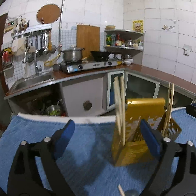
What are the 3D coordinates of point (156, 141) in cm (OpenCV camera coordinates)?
(5.1, 3.9, 6.5)

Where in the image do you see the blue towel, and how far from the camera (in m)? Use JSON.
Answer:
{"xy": [36, 135], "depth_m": 0.267}

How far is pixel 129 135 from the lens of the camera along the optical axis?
0.23 m

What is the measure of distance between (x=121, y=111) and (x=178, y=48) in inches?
59.78

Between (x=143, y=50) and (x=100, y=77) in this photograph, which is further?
(x=143, y=50)

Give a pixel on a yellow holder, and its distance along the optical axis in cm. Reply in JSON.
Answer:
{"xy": [138, 135], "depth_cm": 22.6}

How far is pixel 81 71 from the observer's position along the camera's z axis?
969mm

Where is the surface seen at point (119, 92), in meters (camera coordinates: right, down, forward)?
(0.040, -0.010, 0.171)

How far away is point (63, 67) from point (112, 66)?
2.115ft

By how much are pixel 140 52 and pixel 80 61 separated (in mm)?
1135

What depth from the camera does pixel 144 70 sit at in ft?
3.76

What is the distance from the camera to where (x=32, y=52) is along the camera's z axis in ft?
2.65

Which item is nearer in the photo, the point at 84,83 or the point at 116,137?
the point at 116,137

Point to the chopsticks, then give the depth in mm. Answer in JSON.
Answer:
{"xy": [119, 111], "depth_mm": 184}

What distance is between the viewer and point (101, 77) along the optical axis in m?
1.15

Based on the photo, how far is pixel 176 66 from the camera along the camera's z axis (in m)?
0.98

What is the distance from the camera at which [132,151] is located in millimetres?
145

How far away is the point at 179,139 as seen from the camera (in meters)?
0.23

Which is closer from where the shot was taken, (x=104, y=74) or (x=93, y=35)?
(x=104, y=74)

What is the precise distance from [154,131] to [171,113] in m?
0.16
